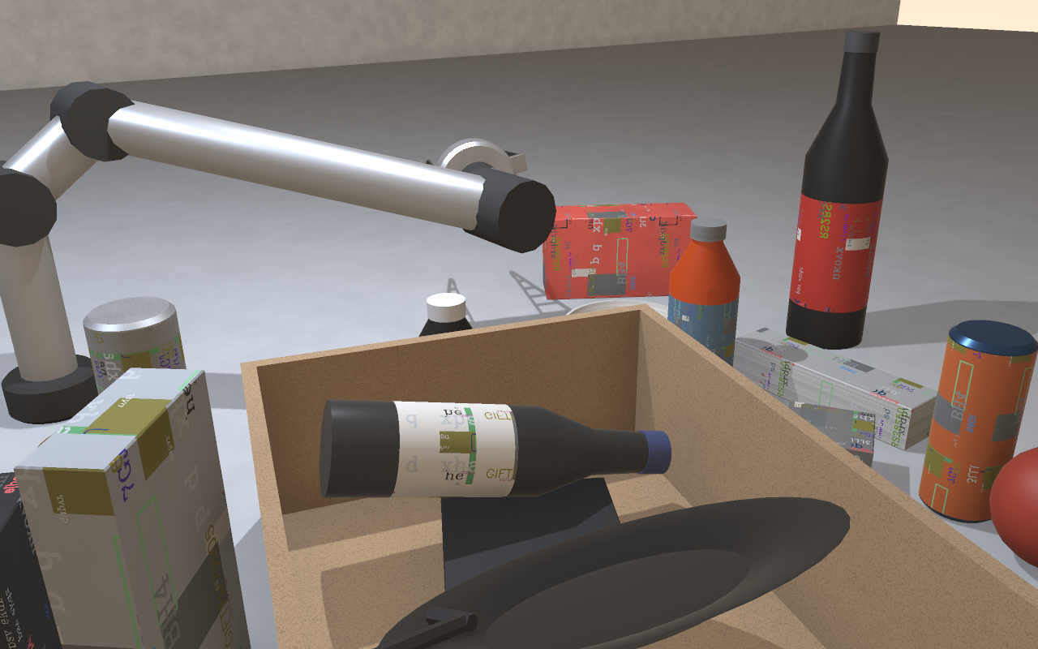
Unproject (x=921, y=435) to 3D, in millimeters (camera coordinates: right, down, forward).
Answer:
(325, 89, 704)

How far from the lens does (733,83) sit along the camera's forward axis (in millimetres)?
2780

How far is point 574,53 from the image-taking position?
380.6 centimetres

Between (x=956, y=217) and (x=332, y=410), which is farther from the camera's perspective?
(x=956, y=217)

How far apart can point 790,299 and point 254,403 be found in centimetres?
58.2

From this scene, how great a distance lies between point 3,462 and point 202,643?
1.219ft

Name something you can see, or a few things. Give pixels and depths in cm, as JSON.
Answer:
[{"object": "bottle", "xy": [840, 209], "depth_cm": 82.3}, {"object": "box", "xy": [836, 384], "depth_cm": 73.0}]

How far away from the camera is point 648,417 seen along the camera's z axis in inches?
26.41

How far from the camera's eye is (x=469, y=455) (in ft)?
1.750

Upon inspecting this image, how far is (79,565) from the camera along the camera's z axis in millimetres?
360

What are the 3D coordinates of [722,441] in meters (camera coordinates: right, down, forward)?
(0.133, 0.077, 0.570)

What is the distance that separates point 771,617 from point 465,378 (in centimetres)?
25.8

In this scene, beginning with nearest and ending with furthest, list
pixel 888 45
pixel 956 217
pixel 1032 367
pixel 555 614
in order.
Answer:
pixel 555 614 → pixel 1032 367 → pixel 956 217 → pixel 888 45

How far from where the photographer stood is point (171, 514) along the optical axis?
1.297 feet

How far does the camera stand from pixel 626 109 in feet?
7.610

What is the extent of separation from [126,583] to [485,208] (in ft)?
1.348

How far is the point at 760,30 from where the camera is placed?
4608 mm

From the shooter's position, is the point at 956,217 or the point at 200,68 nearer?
the point at 956,217
